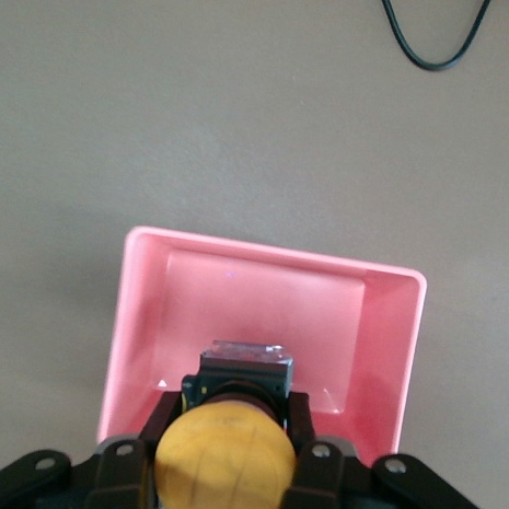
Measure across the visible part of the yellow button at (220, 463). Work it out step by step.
Actual size ≈ 3.7 cm
Endpoints: (155, 463), (295, 463)
Size in the image = 295 - 155 = 140 px
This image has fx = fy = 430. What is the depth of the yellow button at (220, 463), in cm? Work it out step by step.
Distance = focal length * actual size / size in the image = 430 * 3.7 / 140 = 11.4 cm
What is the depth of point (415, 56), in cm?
26.8
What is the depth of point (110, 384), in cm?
19.9
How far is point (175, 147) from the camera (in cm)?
26.4
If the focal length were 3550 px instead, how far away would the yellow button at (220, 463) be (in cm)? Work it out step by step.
Distance = focal length * actual size / size in the image = 3550 * 3.7 / 140 = 93.8 cm
